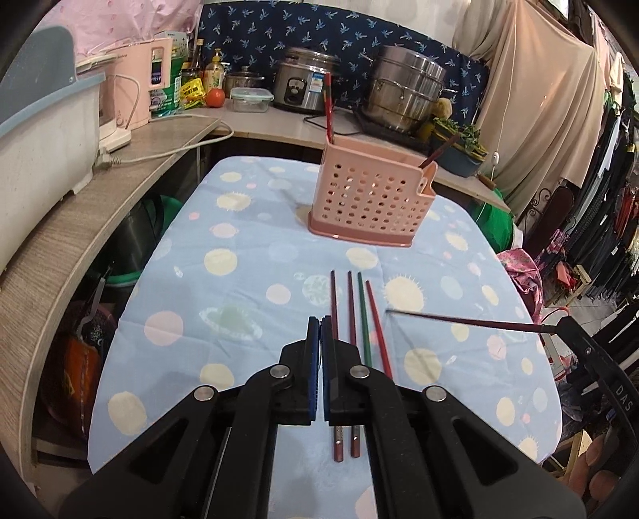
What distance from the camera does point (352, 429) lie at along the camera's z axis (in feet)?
0.636

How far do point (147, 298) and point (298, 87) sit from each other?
0.814m

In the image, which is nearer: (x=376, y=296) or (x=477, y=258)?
(x=376, y=296)

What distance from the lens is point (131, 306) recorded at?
224mm

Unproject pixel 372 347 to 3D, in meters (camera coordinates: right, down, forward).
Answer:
(0.059, 0.102, 0.265)

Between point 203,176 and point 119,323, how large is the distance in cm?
57.6

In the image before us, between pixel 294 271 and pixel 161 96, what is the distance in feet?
2.284

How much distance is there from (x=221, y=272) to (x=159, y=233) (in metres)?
0.441

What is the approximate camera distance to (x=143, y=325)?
21.4 centimetres

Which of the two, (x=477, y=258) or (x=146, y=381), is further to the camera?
(x=477, y=258)

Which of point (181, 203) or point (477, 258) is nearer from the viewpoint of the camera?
point (477, 258)

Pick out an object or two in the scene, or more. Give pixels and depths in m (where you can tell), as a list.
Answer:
- blue planet-print tablecloth (248, 248): 0.331 m
- steel steamer pot (409, 94): 0.655 m
- curved wooden counter (60, 248)
- pink perforated utensil holder (370, 200): 0.339 m
- rice cooker (306, 82): 0.702 m

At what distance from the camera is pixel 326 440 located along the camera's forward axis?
7.19 inches

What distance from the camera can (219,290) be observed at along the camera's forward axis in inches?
10.76

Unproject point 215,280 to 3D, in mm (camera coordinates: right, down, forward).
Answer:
(-128, 27, 281)

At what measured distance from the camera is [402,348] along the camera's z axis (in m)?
0.271

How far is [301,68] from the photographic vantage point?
0.667 m

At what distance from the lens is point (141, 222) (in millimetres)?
455
